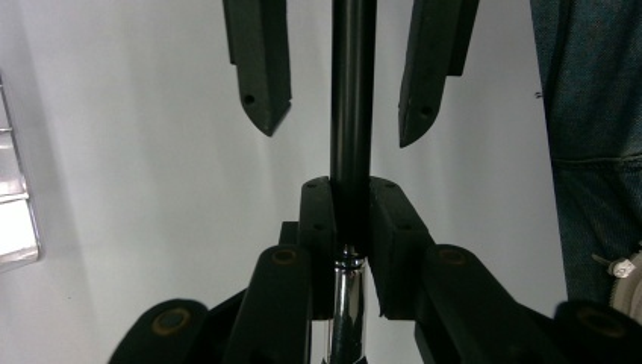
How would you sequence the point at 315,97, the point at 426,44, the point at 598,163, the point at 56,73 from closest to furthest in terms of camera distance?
1. the point at 426,44
2. the point at 315,97
3. the point at 56,73
4. the point at 598,163

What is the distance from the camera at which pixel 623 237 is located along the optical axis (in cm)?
22.0

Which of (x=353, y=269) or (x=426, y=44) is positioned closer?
(x=426, y=44)

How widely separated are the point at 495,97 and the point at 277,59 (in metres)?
0.12

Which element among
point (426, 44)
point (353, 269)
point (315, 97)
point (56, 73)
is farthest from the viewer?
point (56, 73)

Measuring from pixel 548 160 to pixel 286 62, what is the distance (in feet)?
0.46

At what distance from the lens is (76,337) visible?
212mm

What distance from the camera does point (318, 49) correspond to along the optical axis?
0.17 metres

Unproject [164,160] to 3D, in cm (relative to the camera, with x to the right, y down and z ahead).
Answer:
(-9.2, -1.3, 19.2)

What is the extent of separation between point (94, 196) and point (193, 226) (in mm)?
67

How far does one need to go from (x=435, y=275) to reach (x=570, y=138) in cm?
23.7

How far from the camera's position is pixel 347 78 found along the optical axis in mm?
78

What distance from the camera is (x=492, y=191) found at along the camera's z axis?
0.551ft

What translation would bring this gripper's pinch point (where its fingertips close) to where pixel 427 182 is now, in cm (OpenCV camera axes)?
(4.6, -0.7, 5.9)

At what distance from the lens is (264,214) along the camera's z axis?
0.19 meters

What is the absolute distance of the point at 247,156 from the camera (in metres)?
0.18

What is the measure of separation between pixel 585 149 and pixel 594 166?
0.042ft

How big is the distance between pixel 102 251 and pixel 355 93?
7.96 inches

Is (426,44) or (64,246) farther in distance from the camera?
(64,246)

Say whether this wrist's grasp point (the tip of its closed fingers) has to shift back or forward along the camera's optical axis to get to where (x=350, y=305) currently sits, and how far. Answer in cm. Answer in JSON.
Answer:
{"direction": "back", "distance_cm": 2.5}

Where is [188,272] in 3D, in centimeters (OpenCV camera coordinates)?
(-8.0, 5.4, 19.6)

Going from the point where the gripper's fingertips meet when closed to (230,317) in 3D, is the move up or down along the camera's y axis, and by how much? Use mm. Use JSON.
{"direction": "down", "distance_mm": 19}

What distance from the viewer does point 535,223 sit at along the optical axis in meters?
0.17

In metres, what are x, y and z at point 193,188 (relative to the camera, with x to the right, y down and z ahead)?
(-0.075, 0.004, 0.191)

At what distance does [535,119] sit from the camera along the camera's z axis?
0.529 feet

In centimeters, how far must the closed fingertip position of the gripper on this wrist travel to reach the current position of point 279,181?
7.8

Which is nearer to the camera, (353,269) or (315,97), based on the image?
(353,269)
